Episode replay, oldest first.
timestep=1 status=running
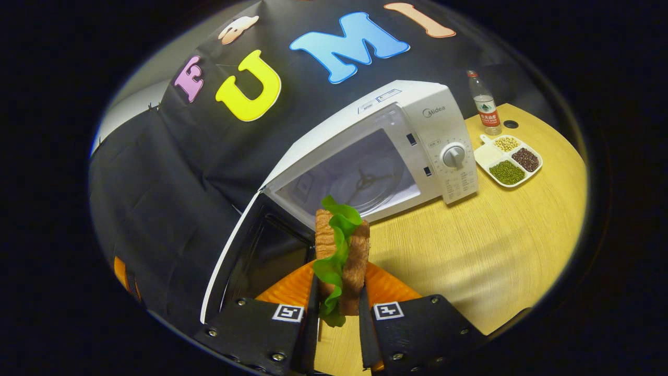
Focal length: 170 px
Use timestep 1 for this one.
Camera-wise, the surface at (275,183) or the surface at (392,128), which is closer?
The surface at (392,128).
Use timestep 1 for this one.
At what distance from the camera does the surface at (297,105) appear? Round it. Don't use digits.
Fifty-four centimetres.
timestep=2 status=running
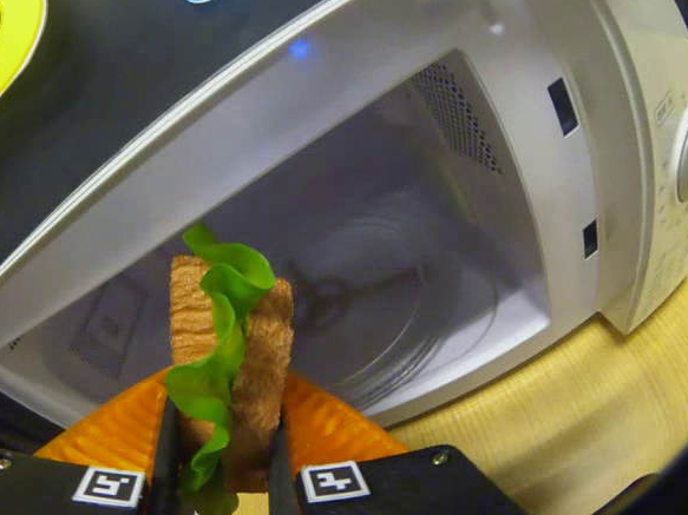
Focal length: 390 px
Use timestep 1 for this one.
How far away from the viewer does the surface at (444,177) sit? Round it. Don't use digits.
Twenty-five centimetres.
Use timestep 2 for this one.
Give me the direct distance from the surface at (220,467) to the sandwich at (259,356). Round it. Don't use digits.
Four centimetres.
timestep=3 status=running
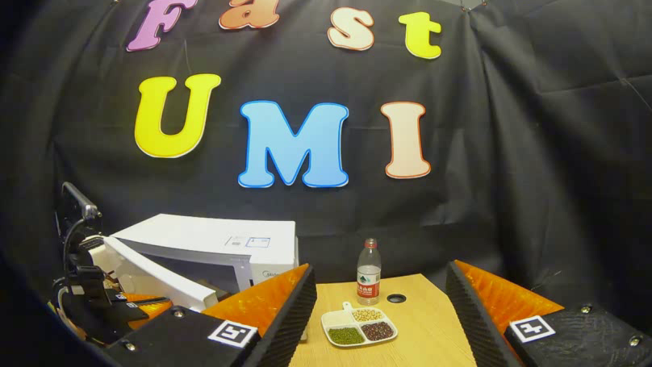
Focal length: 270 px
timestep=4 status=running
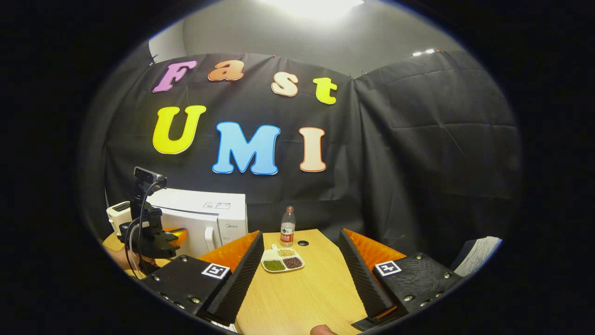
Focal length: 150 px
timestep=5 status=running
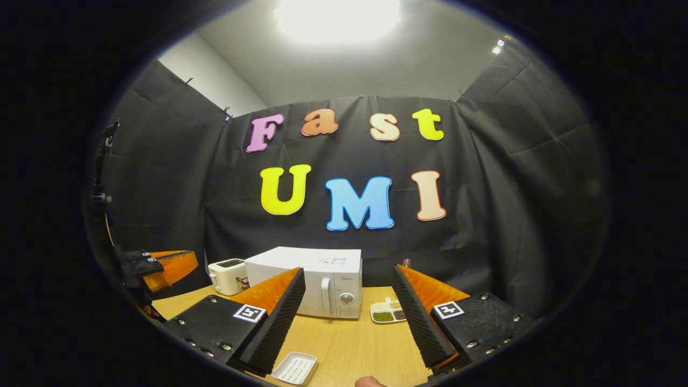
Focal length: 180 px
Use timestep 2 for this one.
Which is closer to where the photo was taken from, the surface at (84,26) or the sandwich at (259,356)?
The sandwich at (259,356).
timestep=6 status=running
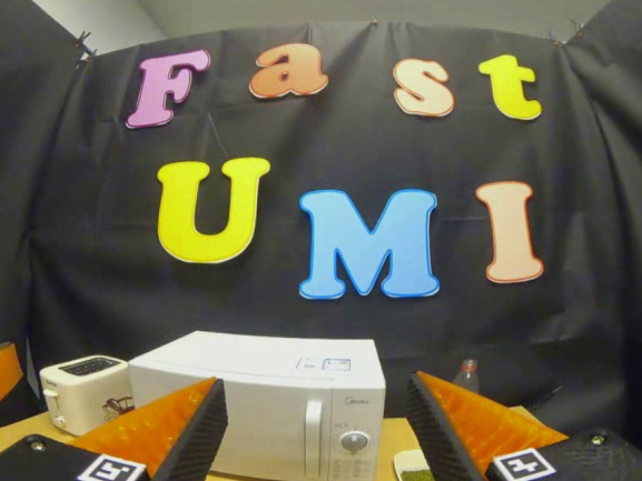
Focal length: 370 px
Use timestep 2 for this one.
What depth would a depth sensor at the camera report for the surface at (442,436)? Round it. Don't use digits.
Twenty-one centimetres.
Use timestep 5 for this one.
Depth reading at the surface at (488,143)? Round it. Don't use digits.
Sixty-seven centimetres.
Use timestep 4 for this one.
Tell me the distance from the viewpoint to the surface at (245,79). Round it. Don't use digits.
Seventy-two centimetres.
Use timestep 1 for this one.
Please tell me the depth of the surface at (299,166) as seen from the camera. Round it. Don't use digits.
Twenty-seven centimetres.
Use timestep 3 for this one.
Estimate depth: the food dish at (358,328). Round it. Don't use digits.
Fifty centimetres.
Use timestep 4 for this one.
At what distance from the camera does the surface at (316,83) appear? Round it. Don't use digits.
Ninety centimetres.
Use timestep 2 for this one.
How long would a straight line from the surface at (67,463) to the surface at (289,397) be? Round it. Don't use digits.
Eight centimetres.
